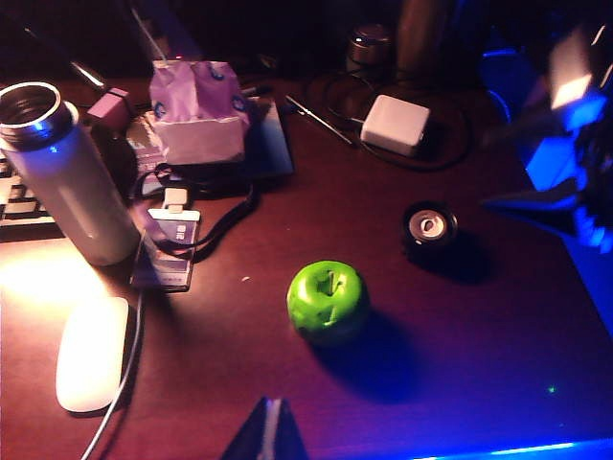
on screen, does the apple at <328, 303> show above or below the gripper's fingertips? Above
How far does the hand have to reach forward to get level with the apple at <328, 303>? Around 0.250 meters
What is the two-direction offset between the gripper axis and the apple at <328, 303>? Right by 0.019 meters; down by 0.170 meters
